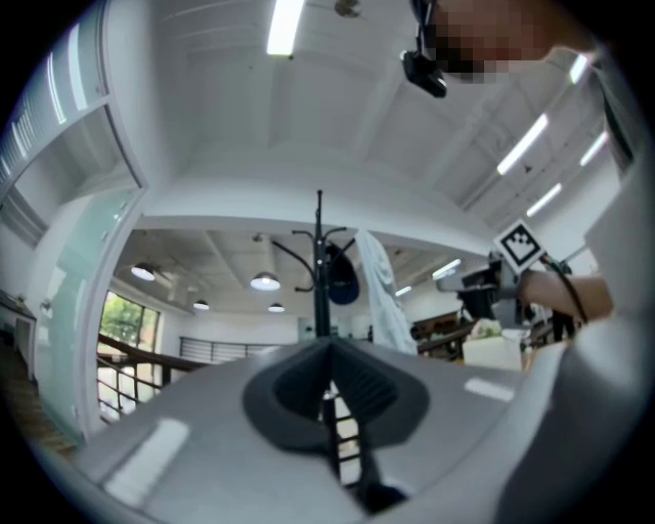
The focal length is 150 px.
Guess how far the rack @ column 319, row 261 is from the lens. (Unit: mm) 591 mm
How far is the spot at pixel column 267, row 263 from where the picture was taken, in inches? 178.9 in
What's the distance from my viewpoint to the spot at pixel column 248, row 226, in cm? 131.3 cm
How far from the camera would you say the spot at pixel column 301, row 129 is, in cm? 178.9 cm
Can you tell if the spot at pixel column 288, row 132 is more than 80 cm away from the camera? yes
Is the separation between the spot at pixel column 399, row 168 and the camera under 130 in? yes
